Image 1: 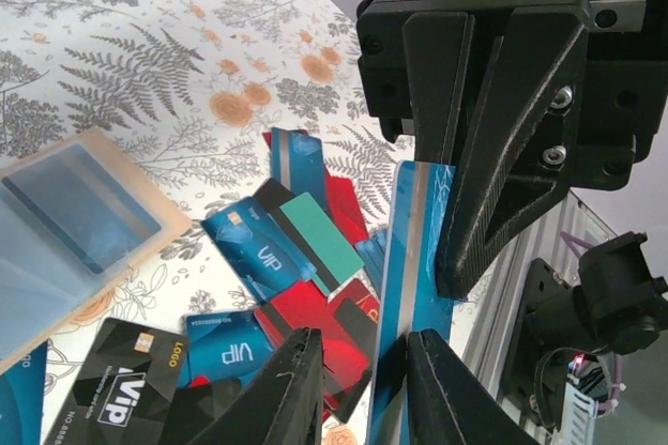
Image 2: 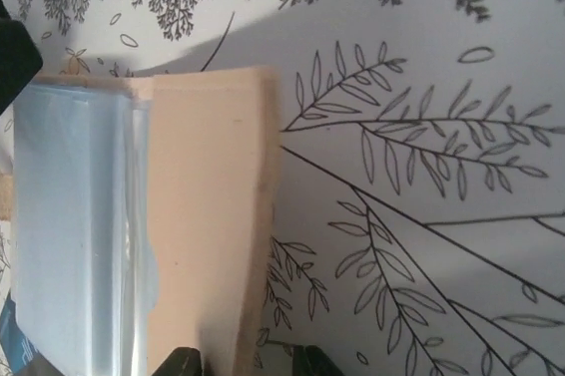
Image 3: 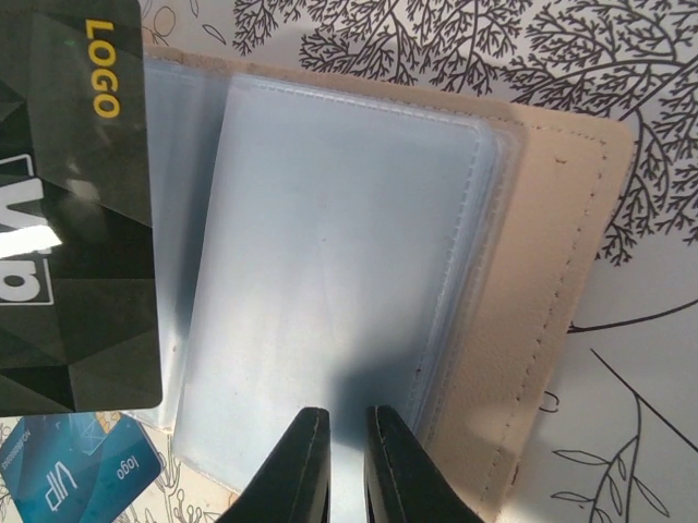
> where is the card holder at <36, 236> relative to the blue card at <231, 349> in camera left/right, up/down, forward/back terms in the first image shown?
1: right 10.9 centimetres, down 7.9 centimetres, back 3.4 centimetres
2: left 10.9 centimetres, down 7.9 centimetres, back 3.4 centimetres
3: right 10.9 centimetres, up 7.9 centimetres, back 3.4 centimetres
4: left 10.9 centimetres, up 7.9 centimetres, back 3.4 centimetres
4
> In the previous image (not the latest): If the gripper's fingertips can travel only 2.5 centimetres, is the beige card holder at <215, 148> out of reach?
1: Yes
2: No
1
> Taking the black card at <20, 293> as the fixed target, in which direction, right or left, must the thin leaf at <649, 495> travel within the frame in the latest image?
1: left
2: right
1
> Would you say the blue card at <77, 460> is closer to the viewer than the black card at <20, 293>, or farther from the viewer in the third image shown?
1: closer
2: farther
2
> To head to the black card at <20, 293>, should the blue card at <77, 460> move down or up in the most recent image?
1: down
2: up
2
